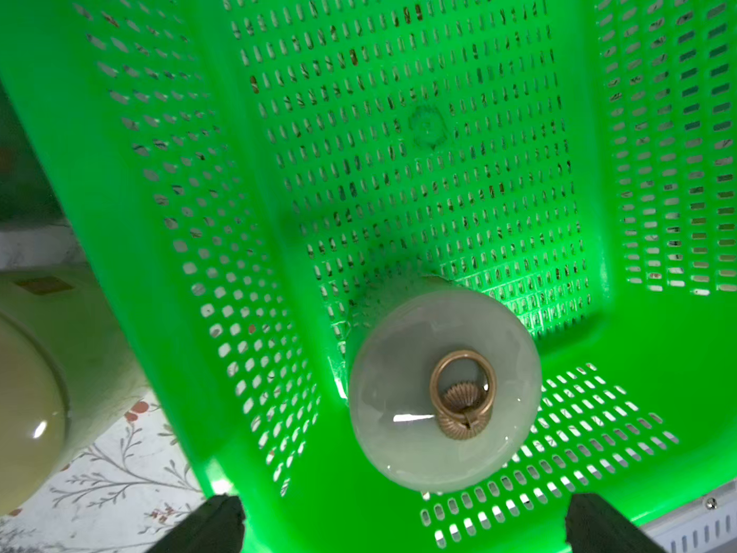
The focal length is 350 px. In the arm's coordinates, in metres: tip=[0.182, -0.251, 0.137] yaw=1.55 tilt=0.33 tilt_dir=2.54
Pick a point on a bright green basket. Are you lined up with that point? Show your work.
Bright green basket: pixel (594, 156)
Where the gripper would land: (399, 441)
Error right in the image ≈ 0.134 m
Error up in the image ≈ 0.114 m
Image right, in the arm's axes = (cos(yaw), sin(yaw)) = (cos(1.55), sin(1.55)) = (0.021, 1.000)
Image up, in the arm's axes = (-sin(yaw), cos(yaw)) = (-1.000, 0.021)
Move = error right × image right + error up × image up = 0.134 × (0.021, 1.000) + 0.114 × (-1.000, 0.021) = (-0.111, 0.136) m
New position = tip + move = (0.182, -0.251) + (-0.111, 0.136) = (0.071, -0.115) m
Distance to move = √((-0.111)² + 0.136²) = 0.176 m
Lined up (within 0.02 m)? 0.176 ≥ 0.02, so no
